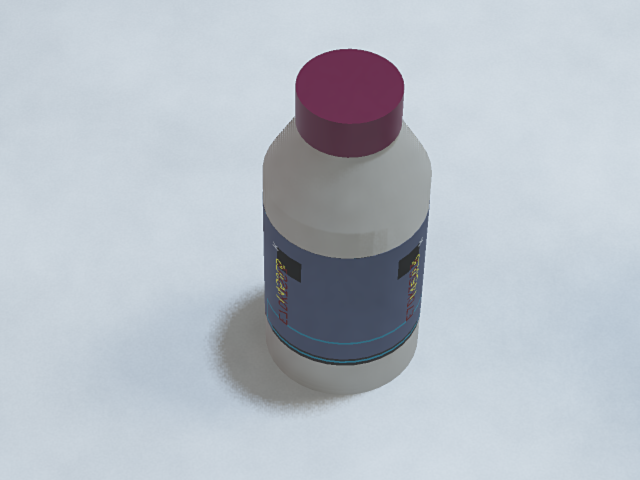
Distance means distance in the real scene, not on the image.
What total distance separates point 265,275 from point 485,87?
148mm

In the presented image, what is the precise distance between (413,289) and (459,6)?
0.590ft

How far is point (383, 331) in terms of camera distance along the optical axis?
519mm

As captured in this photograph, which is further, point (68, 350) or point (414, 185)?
point (68, 350)

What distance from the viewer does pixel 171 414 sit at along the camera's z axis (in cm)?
53.2

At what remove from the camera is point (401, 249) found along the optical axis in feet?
1.625

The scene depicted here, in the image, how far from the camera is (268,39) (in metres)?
0.648

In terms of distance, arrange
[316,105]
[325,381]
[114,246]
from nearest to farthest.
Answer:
[316,105] → [325,381] → [114,246]

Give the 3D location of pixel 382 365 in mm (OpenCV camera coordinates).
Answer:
(19, 39, 532)

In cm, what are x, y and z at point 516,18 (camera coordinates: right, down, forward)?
(7.5, -8.4, 65.7)

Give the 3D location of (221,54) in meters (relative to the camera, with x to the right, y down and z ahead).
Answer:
(-0.037, -0.069, 0.642)

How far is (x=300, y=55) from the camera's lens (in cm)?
64.2

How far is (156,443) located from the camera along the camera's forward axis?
525 millimetres

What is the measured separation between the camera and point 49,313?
0.559 metres

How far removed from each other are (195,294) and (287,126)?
93 millimetres

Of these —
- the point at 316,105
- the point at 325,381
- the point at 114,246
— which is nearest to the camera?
the point at 316,105

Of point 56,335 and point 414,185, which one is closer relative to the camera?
point 414,185

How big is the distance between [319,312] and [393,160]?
0.057 meters

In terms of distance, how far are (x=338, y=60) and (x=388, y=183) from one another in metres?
0.037

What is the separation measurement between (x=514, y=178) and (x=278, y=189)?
0.139 metres

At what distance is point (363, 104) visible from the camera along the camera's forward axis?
1.536 feet

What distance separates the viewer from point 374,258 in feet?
1.613
